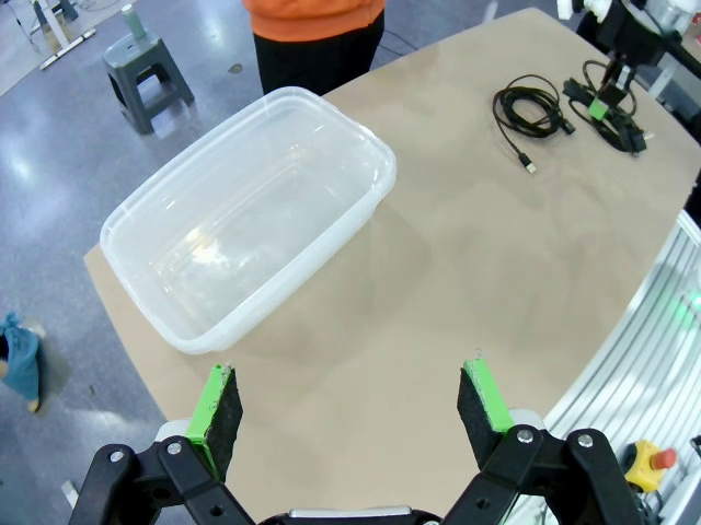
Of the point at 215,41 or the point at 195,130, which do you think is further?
the point at 215,41

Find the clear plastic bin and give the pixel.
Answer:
[133, 235]

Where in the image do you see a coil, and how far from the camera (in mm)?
(531, 108), 657 mm

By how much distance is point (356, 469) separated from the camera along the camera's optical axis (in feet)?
1.406

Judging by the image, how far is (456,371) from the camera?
18.74 inches

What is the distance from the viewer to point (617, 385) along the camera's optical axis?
23.92 inches

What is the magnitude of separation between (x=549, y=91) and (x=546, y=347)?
1.735 feet

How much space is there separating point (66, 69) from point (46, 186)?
1.089 metres

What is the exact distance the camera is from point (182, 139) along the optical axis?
1.727 m

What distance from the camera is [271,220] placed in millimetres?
540

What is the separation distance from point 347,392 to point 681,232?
0.924m

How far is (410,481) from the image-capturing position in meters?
0.423

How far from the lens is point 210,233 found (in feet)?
1.727

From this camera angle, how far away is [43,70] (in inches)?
80.02

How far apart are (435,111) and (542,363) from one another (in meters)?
0.445

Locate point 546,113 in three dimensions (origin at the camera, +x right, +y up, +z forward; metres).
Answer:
(0.376, 0.300, 0.656)

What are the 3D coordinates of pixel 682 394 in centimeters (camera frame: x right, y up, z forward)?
(71.0, -26.4, 59.8)

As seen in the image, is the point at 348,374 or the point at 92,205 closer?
the point at 348,374

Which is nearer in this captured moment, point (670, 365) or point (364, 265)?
point (364, 265)
